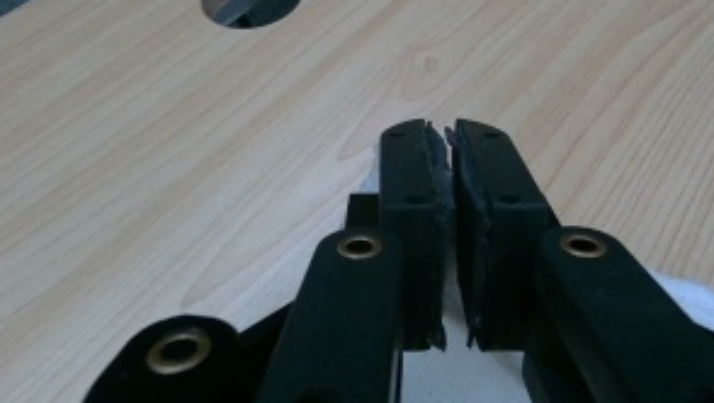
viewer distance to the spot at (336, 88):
225 mm
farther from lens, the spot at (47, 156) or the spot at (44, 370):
The spot at (47, 156)
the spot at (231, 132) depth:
218 mm
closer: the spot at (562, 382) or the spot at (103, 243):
The spot at (562, 382)
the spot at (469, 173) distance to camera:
91 mm
